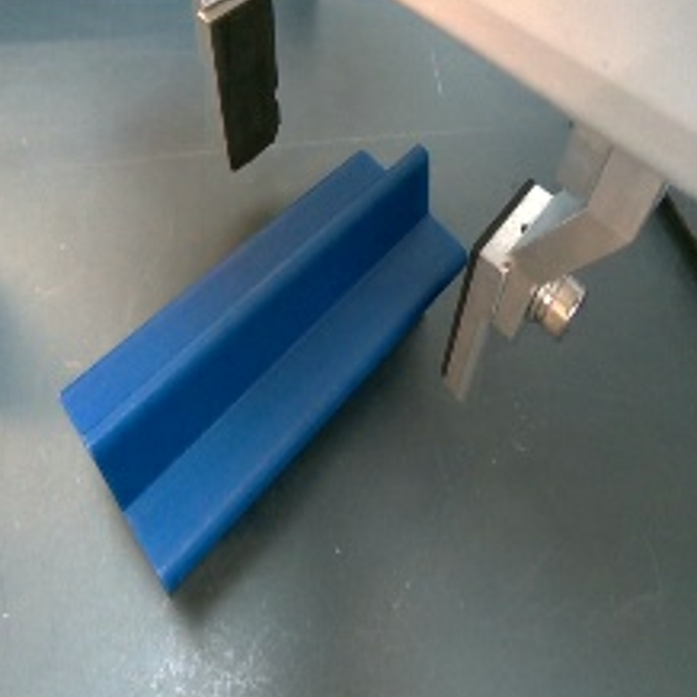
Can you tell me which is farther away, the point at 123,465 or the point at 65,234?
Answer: the point at 65,234
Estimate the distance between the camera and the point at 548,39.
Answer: 6.5 cm
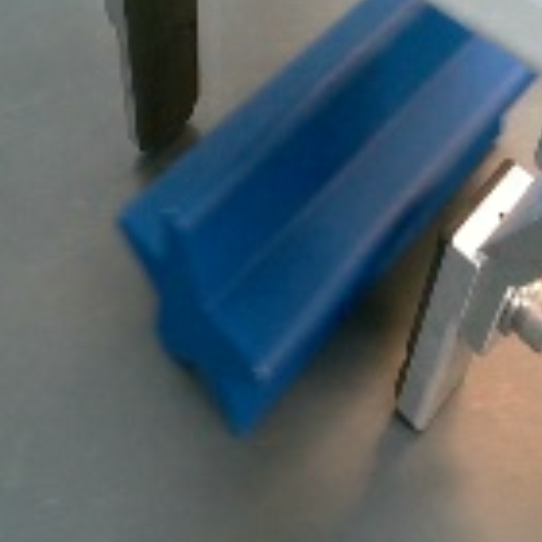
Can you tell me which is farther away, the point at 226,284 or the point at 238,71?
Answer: the point at 238,71
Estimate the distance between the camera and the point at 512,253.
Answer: 10.5 cm
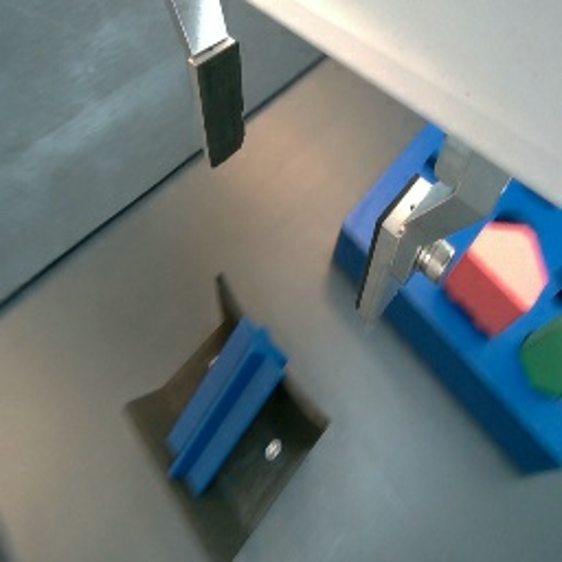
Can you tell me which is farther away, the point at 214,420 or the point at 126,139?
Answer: the point at 126,139
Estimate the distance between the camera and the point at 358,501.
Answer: 28.7 cm
